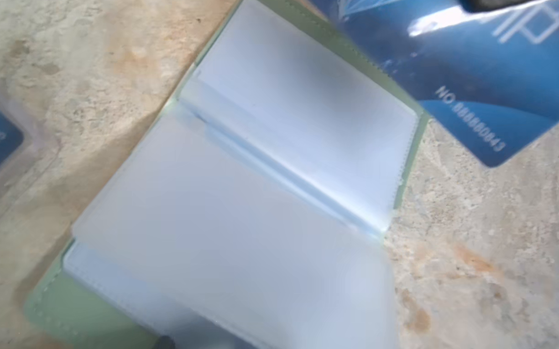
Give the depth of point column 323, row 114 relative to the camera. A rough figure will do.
Around 5 inches.
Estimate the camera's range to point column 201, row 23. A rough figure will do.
5 inches, roughly.
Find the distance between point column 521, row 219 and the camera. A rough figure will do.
Approximately 7 inches.
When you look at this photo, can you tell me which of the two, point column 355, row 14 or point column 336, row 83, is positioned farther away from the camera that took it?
Point column 336, row 83 is further.
